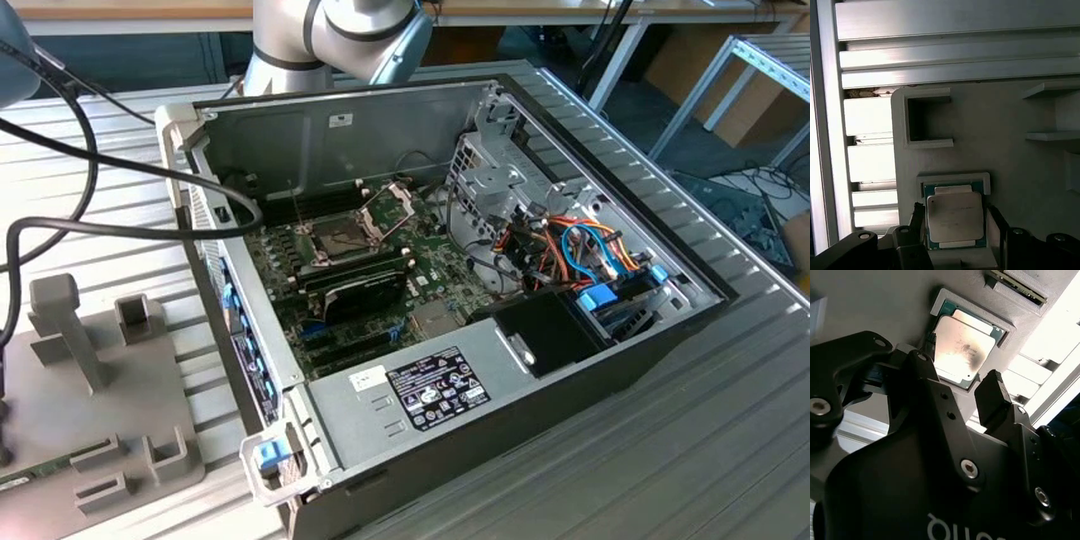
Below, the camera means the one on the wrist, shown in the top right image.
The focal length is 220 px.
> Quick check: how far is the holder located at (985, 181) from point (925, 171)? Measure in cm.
4.9 centimetres
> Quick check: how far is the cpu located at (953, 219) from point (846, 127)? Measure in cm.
11.7 centimetres
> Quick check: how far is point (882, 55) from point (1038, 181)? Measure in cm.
16.8 centimetres
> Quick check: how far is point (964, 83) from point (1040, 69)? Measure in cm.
6.6 centimetres
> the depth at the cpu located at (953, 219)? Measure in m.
0.170 metres
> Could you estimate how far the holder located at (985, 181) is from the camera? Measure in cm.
17.2 centimetres
